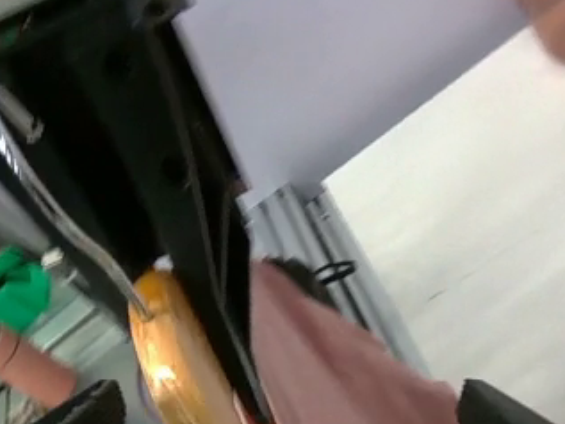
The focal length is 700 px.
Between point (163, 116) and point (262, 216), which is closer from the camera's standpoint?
point (163, 116)

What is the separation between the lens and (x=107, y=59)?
18.8 cm

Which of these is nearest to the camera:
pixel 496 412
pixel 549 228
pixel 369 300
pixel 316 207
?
pixel 496 412

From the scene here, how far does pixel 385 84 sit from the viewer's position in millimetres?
916

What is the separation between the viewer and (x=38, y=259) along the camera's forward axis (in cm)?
93.3

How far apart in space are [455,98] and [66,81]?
2.416ft

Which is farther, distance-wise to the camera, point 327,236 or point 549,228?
point 327,236

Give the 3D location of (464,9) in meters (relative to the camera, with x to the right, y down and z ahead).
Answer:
(0.224, -0.246, 0.887)

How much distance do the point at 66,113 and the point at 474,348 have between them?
19.88 inches

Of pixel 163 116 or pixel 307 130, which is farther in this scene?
pixel 307 130

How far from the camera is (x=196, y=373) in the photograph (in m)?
0.162

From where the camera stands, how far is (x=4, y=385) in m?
1.081

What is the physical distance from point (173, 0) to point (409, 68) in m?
0.746

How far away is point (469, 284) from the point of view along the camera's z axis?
2.210 feet

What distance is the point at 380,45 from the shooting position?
884 mm

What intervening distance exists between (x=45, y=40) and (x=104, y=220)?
1.99 inches

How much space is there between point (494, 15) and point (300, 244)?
37.6cm

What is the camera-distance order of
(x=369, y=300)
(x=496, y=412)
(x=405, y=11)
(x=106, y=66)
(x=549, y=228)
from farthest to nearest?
1. (x=405, y=11)
2. (x=369, y=300)
3. (x=549, y=228)
4. (x=106, y=66)
5. (x=496, y=412)

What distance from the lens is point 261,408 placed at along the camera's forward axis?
205 mm

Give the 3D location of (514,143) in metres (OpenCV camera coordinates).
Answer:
(0.250, -0.073, 0.762)

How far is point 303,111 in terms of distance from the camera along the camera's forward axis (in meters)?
0.909

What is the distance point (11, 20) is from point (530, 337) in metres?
0.523

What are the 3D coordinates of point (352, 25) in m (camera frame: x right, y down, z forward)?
(0.083, -0.219, 0.863)
